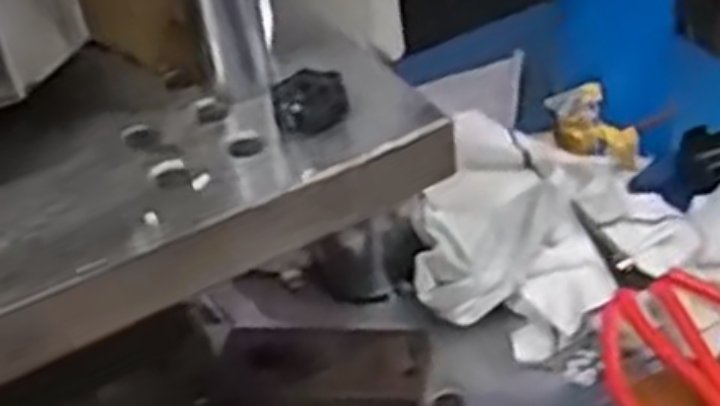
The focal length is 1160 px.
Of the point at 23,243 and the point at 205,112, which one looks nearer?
the point at 23,243

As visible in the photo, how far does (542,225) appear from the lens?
0.51 metres

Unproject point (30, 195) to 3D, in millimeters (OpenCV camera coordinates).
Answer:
(-100, -2, 363)

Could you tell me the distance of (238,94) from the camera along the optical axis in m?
0.40

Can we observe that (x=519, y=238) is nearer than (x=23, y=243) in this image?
No

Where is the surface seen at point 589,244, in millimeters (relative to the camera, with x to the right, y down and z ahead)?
(103, 19, 513)

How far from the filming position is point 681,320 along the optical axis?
49.3 centimetres

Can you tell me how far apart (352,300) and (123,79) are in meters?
0.19

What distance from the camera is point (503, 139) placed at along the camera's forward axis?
547 millimetres

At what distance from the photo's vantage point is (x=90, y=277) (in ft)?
1.10

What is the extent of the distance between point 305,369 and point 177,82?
0.482 ft

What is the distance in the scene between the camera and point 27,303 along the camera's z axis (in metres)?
0.33

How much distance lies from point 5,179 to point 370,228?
0.21 metres

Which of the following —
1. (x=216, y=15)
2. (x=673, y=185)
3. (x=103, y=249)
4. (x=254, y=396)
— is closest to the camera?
(x=103, y=249)

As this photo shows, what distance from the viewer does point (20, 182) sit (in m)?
0.37

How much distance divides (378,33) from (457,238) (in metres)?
0.11

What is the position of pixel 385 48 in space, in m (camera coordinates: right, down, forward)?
(0.011, -0.064, 0.481)

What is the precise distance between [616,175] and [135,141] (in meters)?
0.23

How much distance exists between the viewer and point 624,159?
51.9 centimetres

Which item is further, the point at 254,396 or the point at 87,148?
the point at 254,396

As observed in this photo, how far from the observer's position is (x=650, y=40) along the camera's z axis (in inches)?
22.54

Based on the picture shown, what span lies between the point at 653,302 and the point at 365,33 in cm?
17.1

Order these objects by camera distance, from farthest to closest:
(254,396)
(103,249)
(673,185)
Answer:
(673,185), (254,396), (103,249)
